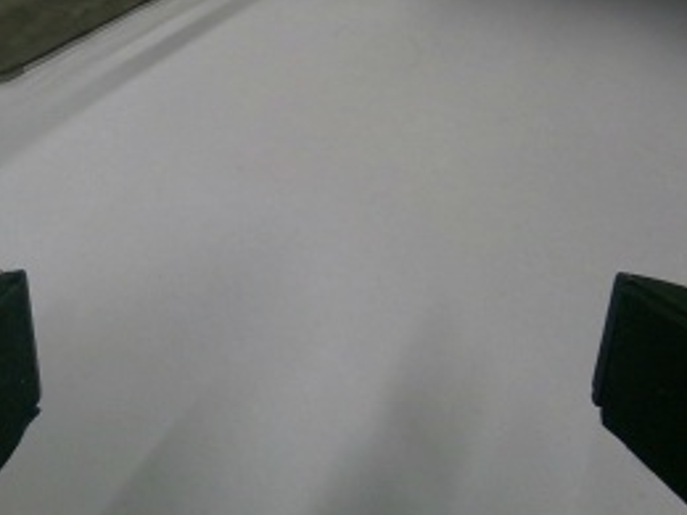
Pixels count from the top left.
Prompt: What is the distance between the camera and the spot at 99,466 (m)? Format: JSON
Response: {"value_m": 0.119}

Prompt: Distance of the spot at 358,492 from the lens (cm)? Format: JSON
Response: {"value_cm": 13.1}

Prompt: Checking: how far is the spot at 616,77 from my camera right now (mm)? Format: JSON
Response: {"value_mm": 289}

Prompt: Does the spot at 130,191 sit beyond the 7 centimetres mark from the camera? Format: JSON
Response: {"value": true}

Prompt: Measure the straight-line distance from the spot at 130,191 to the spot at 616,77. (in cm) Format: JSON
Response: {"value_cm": 23.6}

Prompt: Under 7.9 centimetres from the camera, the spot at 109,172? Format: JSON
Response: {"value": false}

